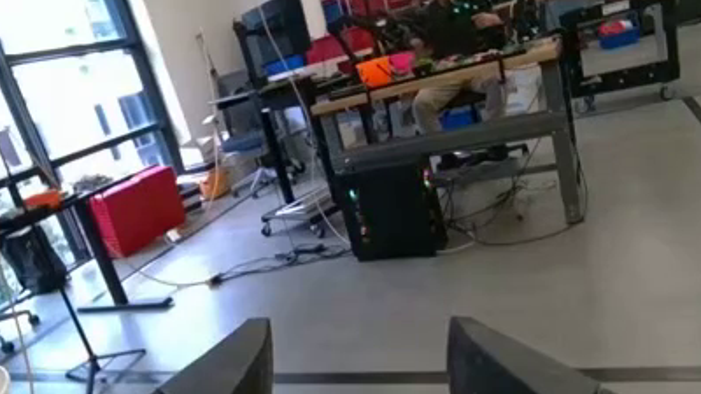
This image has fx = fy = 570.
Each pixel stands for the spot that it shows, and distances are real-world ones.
Length of the straight line joining point (663, 370) and point (79, 79)?
Close to 16 ft.
Let me know the depth of point (90, 270).
It's roughly 13 ft from the lens.
Depth reading at point (663, 370)?
I'd say 6 ft.
